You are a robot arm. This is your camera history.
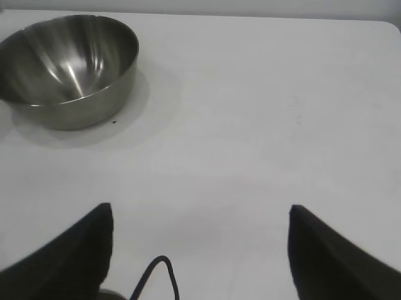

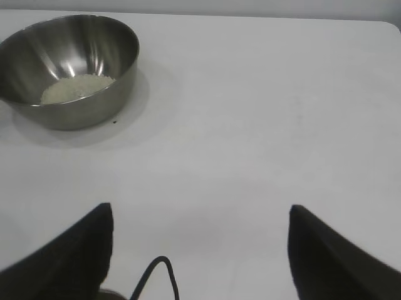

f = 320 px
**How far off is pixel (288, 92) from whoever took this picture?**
0.495 m, roughly.

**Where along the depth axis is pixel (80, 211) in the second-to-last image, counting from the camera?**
About 0.368 m.

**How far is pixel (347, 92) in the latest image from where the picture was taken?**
Maybe 0.492 m.

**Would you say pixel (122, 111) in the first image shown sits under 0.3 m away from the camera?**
Nope

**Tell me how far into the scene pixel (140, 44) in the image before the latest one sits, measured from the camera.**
Somewhere near 0.599 m.

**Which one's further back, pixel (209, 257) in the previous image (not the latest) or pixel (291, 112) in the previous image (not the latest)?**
Pixel (291, 112) in the previous image (not the latest) lies farther out.

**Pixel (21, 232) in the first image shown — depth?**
Approximately 0.353 m.

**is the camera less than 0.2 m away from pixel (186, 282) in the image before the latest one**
Nope

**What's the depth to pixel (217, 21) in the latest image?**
Looks like 0.638 m.

